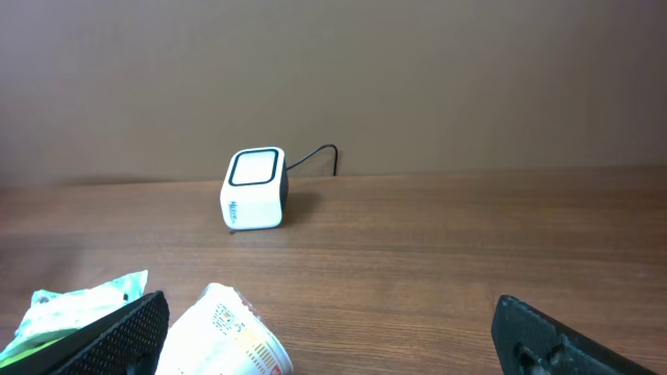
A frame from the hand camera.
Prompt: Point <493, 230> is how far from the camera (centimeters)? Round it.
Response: 43 centimeters

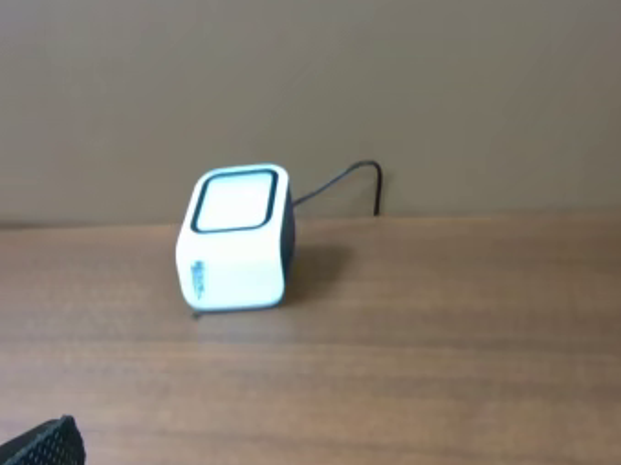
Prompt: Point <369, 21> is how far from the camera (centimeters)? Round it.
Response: 55 centimeters

